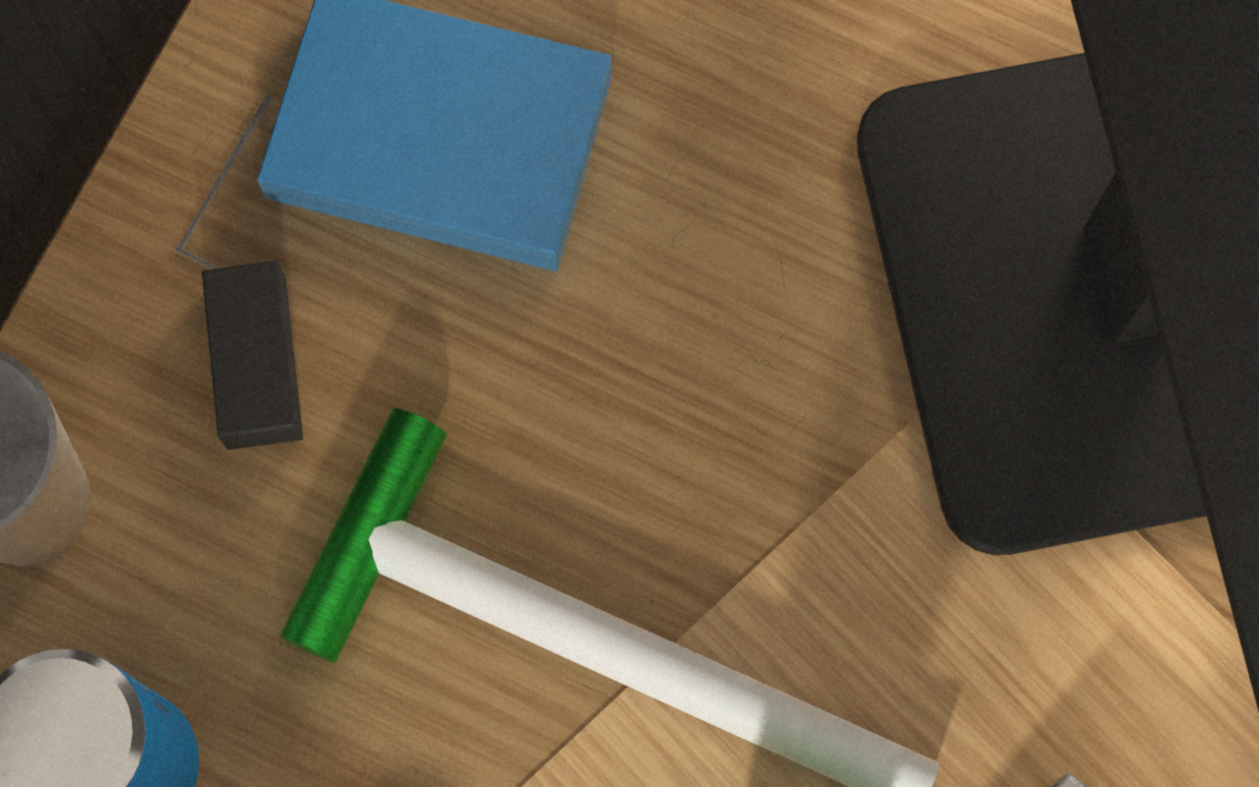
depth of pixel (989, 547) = 101.4 centimetres.
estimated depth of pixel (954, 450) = 102.5 centimetres.
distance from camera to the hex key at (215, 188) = 106.6 centimetres.
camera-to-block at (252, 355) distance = 102.1 centimetres.
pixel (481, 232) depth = 103.4 centimetres.
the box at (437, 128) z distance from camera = 104.6 centimetres.
